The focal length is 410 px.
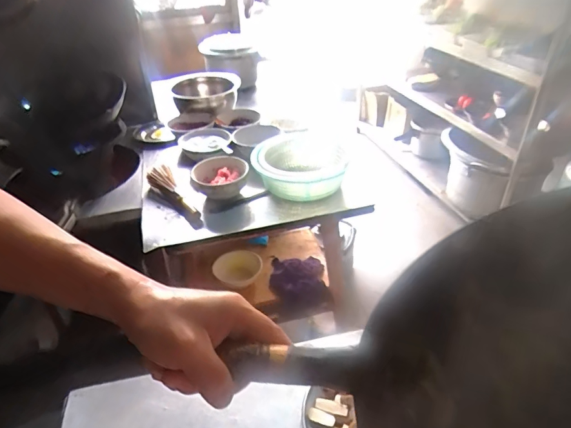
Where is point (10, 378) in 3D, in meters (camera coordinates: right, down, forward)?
(-0.784, 0.467, 1.162)

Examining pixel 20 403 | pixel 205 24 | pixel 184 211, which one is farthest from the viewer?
pixel 205 24

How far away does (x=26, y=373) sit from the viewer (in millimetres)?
1184

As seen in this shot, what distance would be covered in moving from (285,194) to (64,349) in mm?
832

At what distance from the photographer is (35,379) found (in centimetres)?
118.5

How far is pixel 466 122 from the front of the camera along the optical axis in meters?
1.695

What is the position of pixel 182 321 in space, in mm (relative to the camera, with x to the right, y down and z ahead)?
(-81, 84, 319)

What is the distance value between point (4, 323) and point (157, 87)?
86.3cm

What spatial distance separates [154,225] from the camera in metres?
1.007

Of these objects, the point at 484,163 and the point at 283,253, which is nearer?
the point at 283,253

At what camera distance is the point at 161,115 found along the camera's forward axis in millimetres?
1357

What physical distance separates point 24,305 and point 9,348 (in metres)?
0.125

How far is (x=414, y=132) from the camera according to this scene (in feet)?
7.009

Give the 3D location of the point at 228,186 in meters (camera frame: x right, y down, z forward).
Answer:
(-0.148, -0.071, 1.062)

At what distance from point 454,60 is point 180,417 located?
1768mm

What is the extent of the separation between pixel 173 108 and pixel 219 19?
94.0 cm

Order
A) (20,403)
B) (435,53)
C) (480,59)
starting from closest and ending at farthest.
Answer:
1. (20,403)
2. (480,59)
3. (435,53)

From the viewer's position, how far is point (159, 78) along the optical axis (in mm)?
1371

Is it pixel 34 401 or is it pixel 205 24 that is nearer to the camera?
pixel 34 401

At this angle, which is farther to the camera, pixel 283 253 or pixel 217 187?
pixel 283 253

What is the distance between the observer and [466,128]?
5.540 ft

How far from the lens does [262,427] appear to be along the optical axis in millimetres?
547

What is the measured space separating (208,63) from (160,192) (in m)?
0.873
